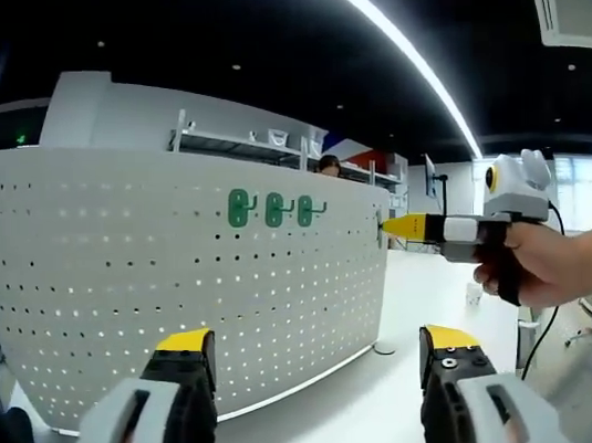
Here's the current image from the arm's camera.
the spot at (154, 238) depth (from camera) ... 21.1 centimetres
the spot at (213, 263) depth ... 25.4 centimetres
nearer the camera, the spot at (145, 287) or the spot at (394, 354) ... The spot at (145, 287)
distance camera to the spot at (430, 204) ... 480.3 centimetres
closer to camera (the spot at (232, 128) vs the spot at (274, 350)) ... The spot at (274, 350)
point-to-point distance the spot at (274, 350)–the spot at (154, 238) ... 23.1 centimetres
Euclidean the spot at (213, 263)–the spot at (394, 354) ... 44.6 centimetres
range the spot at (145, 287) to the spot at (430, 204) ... 567.4 centimetres
